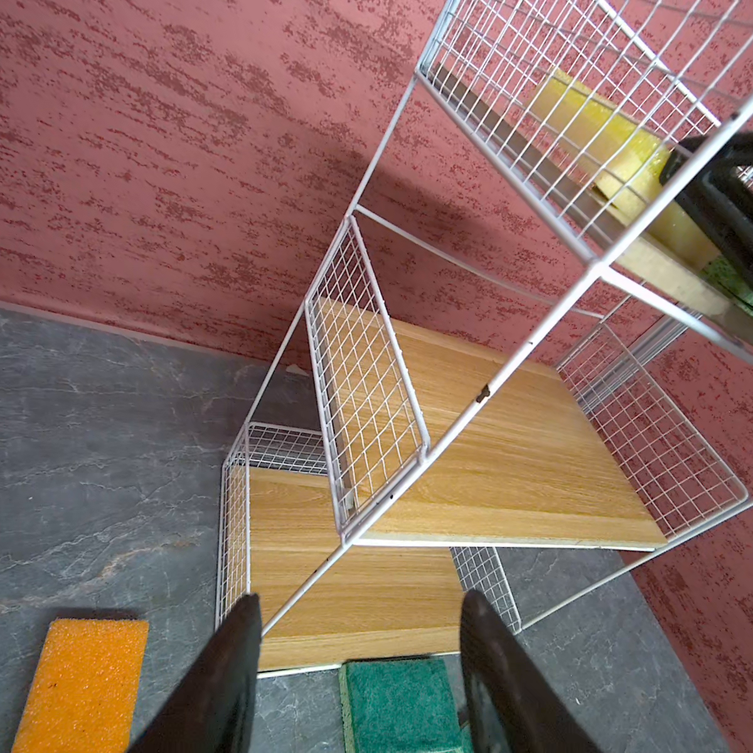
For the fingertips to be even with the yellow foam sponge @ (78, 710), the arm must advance ten centimetres.
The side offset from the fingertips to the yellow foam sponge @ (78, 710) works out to nineteen centimetres left.
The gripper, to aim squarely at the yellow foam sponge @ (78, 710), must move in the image down.
